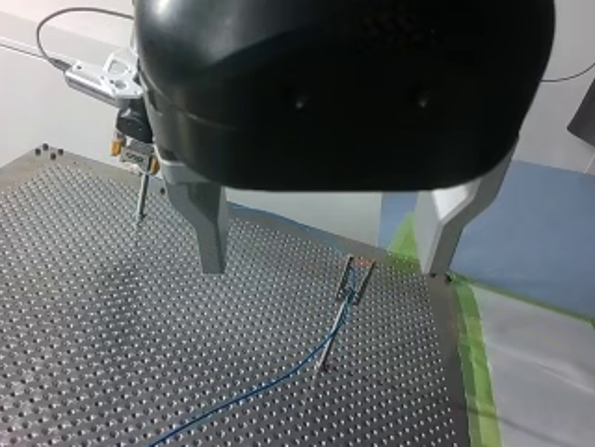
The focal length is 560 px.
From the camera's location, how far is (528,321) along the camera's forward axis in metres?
1.024

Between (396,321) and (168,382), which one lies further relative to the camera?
(396,321)

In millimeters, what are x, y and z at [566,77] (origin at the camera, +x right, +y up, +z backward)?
(705, 383, -1526)

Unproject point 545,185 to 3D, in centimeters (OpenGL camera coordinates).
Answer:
(61.1, 9.3, -142.2)

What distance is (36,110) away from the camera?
1.540m

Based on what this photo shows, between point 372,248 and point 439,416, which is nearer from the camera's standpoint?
point 439,416

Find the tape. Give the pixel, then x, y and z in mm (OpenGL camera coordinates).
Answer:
(475, 373), at (257, -218, -824)

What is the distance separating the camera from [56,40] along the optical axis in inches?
63.02

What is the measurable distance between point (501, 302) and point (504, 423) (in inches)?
13.68

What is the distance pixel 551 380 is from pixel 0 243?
0.832 m

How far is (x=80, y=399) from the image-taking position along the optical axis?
57.9 centimetres

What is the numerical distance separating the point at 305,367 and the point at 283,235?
0.348 meters

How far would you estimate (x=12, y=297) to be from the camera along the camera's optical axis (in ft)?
2.252

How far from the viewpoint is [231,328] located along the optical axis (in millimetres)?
754

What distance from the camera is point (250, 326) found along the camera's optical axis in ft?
2.520

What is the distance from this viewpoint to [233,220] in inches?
40.60

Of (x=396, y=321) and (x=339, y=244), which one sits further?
(x=339, y=244)

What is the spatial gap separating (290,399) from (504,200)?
0.895 metres
